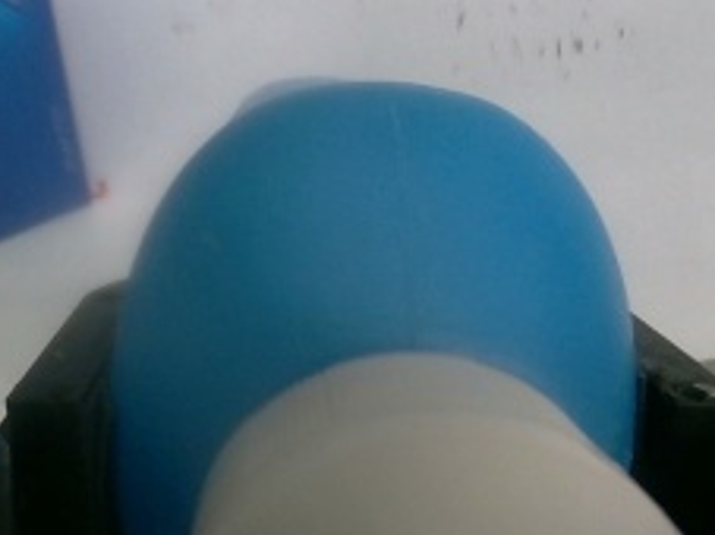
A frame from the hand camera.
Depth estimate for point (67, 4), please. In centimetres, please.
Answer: I'd estimate 33.6 centimetres.
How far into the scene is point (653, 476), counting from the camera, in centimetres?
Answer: Estimated at 8.7 centimetres.
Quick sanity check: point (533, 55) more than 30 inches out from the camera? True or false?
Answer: False.
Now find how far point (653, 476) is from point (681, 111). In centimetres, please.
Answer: Roughly 34.7 centimetres in a straight line.
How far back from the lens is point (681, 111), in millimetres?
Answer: It's about 387 millimetres away.
